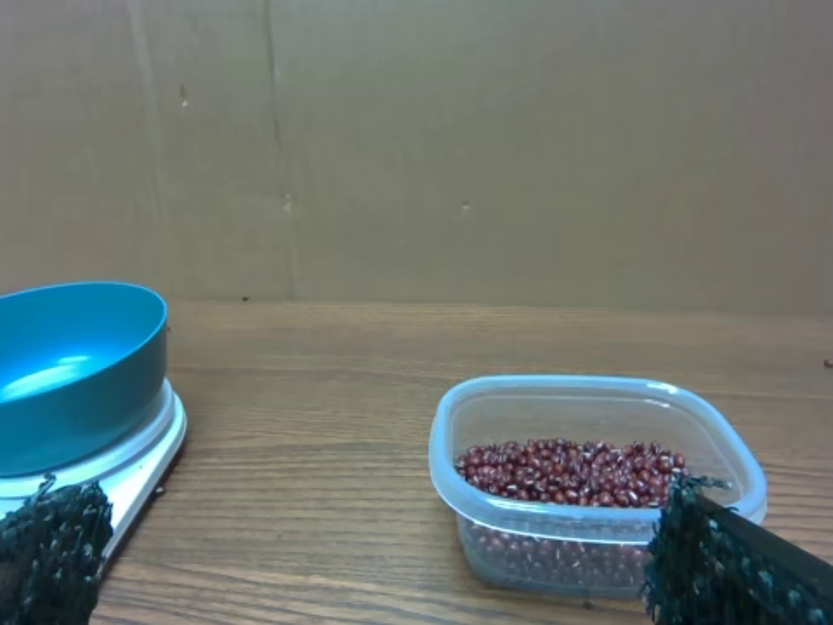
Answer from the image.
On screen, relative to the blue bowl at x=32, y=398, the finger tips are lower.
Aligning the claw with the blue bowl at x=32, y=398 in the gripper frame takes 187 millimetres left and 93 millimetres down.
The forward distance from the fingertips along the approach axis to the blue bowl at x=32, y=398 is 174 millimetres.
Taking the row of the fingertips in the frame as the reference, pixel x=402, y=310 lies above it.
